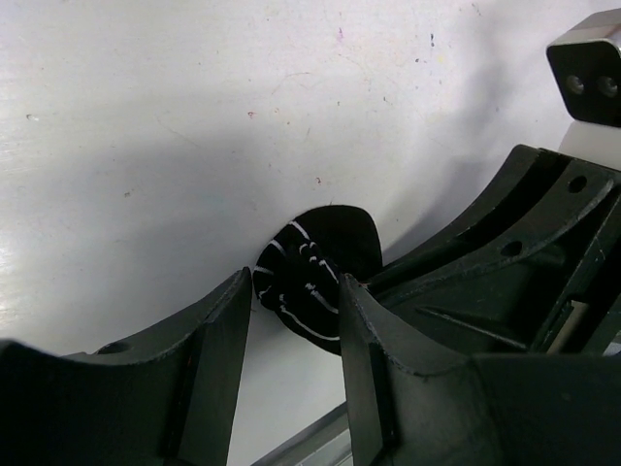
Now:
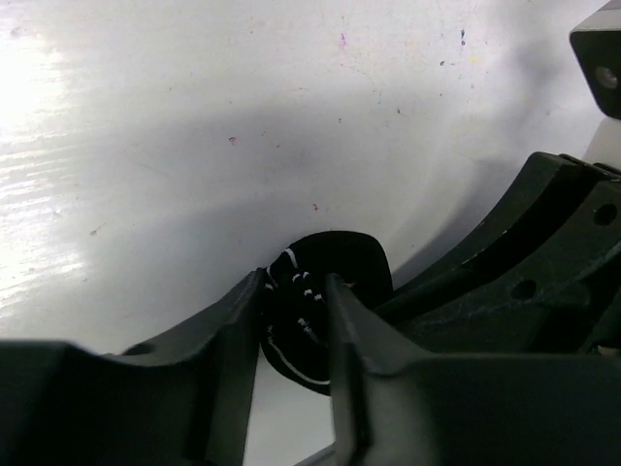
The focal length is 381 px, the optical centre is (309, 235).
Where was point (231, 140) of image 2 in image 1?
[250, 114]
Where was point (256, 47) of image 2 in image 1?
[271, 33]
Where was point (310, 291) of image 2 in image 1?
[314, 258]
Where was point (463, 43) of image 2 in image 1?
[432, 44]
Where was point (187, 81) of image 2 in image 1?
[213, 58]
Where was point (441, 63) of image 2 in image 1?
[416, 60]
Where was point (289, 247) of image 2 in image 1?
[295, 219]
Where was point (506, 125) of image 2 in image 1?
[468, 117]
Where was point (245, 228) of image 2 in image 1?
[260, 197]
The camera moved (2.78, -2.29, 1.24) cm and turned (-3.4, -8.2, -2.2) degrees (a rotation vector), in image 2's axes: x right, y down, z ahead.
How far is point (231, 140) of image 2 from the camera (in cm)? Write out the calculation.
In image 1: (250, 114)
Lens distortion: small
Corrected for the turn = (250, 114) rotated by (3.4, 8.2, 2.2) degrees = (309, 89)
Shift in x = 309 - 231 = 78 px
Pixels from centre = 309 - 309 = 0 px
Depth = (focal length * move right - pixels from centre * move ahead) / shift = (381 * 2.78 - 0 * 1.24) / 78 = (1059.18 - 0) / 78 = 1059.18 / 78 = 13.6 cm
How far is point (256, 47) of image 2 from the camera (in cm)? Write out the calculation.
In image 1: (271, 33)
Lens distortion: small
Corrected for the turn = (271, 33) rotated by (3.4, 8.2, 2.2) degrees = (334, 3)
Shift in x = 334 - 256 = 78 px
Pixels from centre = 334 - 309 = 25 px
Depth = (focal length * move right - pixels from centre * move ahead) / shift = (381 * 2.78 - 25 * 1.24) / 78 = (1059.18 - 31) / 78 = 1028.18 / 78 = 13.2 cm
